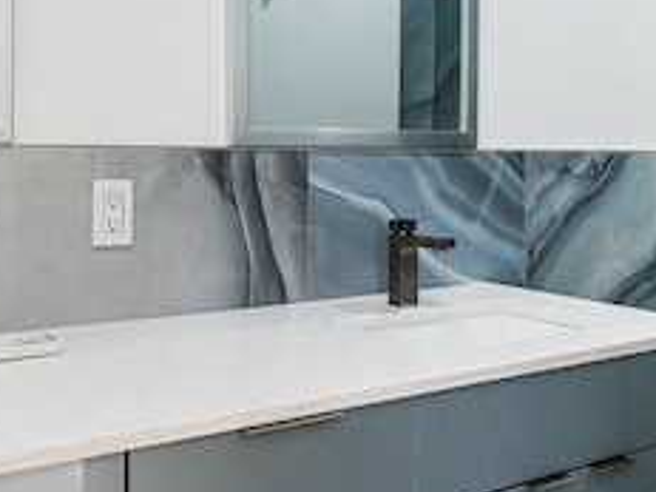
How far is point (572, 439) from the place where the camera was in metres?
1.29

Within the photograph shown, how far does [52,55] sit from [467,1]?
3.01ft

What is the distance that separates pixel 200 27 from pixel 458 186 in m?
0.68

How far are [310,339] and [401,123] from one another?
1.95 feet

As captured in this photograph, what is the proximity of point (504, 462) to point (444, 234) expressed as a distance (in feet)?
2.24

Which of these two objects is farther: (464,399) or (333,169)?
(333,169)

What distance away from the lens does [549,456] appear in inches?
49.6

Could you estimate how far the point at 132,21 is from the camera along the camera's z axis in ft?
4.64

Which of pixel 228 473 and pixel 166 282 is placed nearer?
pixel 228 473

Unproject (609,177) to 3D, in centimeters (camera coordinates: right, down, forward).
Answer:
(70, -18, 207)

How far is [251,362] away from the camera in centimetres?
118

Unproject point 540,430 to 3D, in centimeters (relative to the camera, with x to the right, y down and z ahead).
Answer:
(31, 27, 125)

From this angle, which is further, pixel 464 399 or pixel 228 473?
pixel 464 399

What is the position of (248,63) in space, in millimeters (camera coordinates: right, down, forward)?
(-149, -342, 1518)

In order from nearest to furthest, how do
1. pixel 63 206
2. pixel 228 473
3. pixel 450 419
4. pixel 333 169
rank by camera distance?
pixel 228 473
pixel 450 419
pixel 63 206
pixel 333 169

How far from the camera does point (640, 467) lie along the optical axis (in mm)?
1377

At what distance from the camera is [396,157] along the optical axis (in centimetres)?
172

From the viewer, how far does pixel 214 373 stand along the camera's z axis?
43.8 inches

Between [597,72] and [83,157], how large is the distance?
1319mm

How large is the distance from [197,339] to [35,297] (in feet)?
0.93

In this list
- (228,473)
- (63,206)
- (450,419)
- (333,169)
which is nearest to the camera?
(228,473)

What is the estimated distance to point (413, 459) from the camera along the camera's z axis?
1116 mm

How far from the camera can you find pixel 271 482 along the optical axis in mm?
994
